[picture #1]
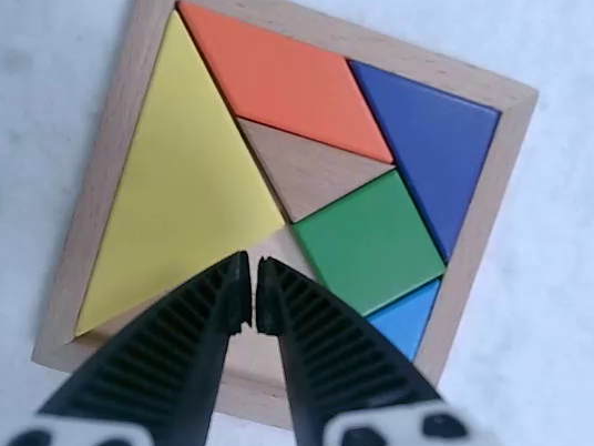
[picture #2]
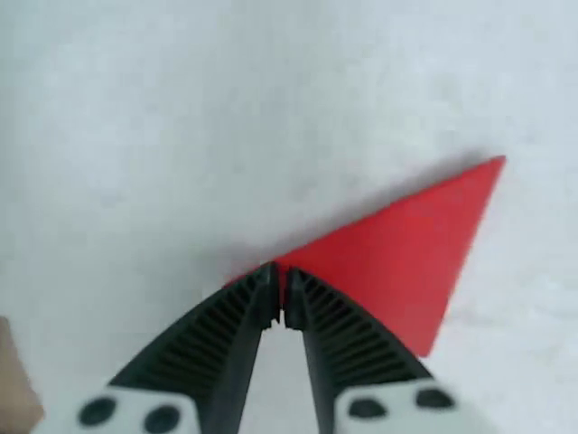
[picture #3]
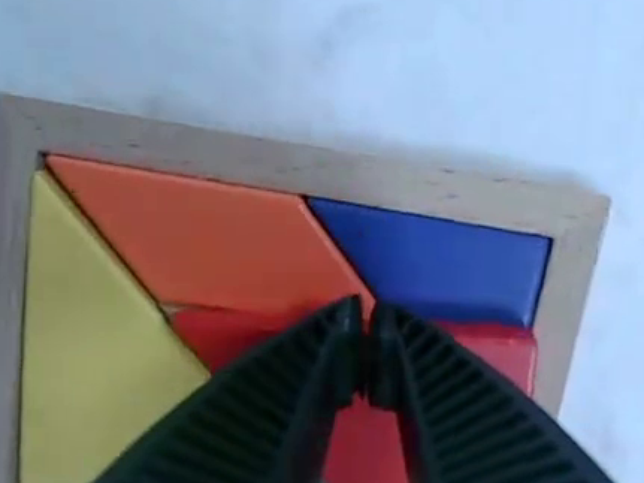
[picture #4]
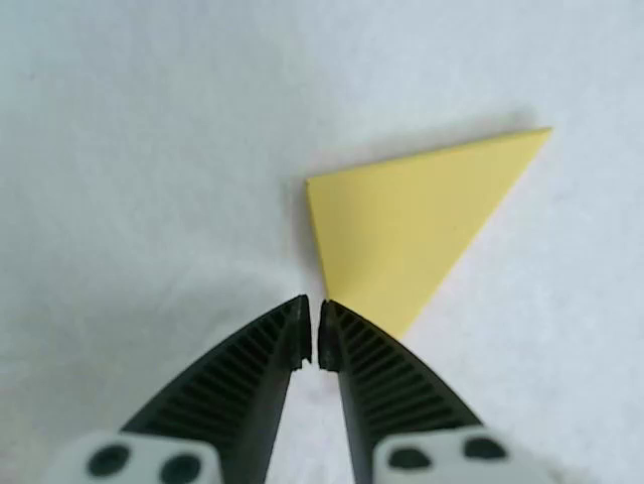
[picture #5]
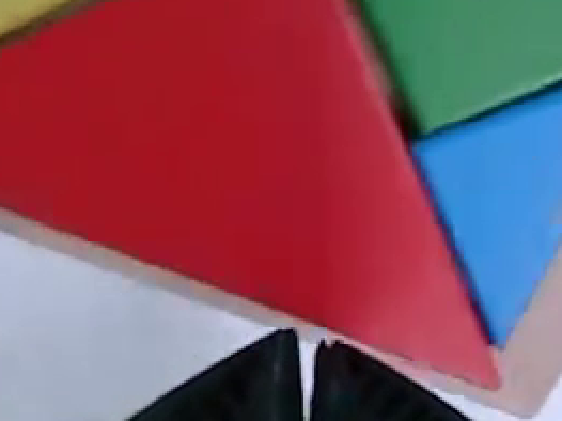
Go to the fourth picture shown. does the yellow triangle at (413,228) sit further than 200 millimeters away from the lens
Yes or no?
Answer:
no
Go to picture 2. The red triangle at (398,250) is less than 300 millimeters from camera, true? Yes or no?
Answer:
yes
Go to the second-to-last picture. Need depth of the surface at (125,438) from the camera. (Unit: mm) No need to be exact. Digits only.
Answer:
76
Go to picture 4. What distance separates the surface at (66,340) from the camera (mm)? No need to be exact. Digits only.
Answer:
151
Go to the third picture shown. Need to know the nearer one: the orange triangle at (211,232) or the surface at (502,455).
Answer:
surface at (502,455)
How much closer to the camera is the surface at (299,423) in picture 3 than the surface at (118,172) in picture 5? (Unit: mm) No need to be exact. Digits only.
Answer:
38
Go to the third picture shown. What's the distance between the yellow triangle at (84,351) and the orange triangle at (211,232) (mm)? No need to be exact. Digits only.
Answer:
37
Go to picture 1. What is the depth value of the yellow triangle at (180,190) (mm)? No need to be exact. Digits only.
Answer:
151
